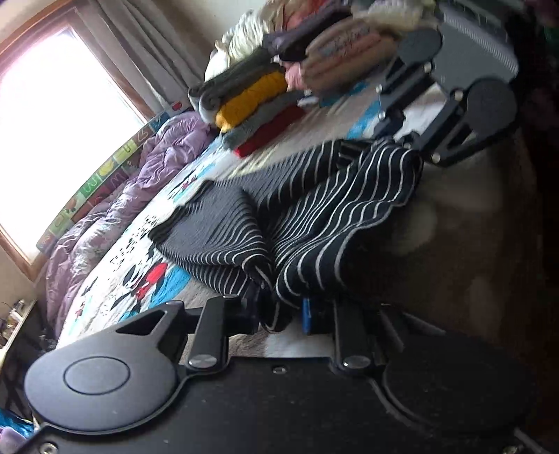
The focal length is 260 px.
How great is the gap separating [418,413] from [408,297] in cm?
9.9

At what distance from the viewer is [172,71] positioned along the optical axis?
1.65 meters

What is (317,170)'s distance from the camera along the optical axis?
0.22 m

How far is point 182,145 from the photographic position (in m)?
1.46

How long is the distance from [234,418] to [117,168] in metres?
1.95

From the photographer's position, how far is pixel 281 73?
0.56 metres

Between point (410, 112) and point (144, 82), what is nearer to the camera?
point (410, 112)

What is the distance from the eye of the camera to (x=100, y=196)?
1.50m

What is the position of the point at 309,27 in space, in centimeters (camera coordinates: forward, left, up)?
(50.2, -6.8, 48.5)

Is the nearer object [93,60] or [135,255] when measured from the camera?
[135,255]

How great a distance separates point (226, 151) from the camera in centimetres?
85.7

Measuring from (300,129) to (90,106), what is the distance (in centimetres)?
190.4

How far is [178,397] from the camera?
1.85 inches

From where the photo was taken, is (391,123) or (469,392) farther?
(391,123)

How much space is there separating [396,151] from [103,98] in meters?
2.19

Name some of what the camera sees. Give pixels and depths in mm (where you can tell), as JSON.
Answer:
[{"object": "bed sheet", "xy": [115, 279]}, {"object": "purple duvet", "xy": [115, 206], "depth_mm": 1347}]

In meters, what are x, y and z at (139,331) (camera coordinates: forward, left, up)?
(0.073, 0.047, -0.036)

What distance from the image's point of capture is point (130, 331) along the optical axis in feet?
0.23
